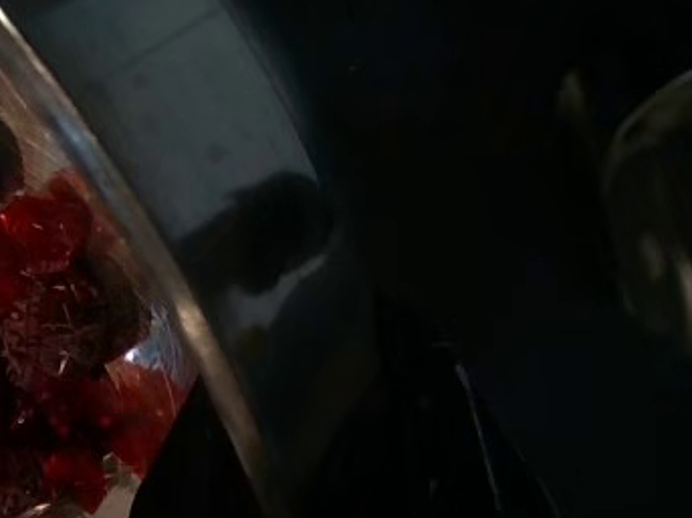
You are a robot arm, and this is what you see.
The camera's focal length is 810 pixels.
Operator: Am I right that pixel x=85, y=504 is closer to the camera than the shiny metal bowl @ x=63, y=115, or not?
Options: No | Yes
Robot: No
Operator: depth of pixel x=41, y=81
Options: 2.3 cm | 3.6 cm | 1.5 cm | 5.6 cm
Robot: 5.6 cm
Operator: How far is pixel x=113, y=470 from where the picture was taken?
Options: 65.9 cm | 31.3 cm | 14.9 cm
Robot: 14.9 cm
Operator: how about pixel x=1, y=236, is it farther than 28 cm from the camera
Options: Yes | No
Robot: No
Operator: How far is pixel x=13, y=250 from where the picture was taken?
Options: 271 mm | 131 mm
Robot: 131 mm
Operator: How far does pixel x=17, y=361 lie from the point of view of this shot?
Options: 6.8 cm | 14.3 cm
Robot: 14.3 cm
